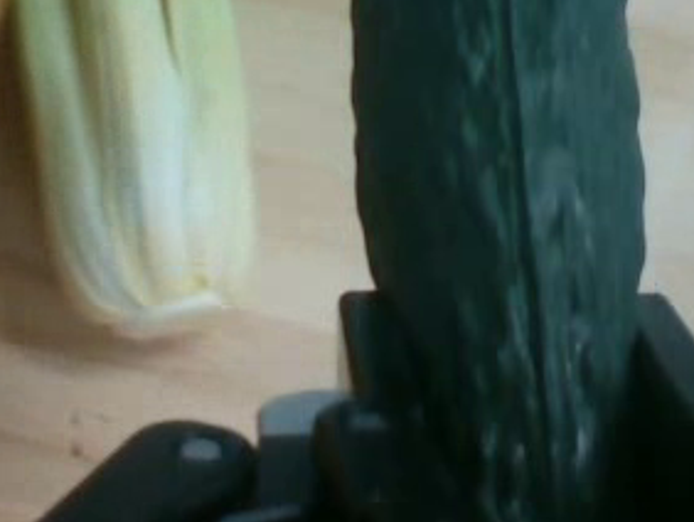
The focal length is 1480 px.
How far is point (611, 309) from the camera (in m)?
0.15
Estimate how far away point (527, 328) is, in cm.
14.7
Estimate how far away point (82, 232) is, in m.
0.38
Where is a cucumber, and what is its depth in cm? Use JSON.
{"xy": [498, 158], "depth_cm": 15.0}
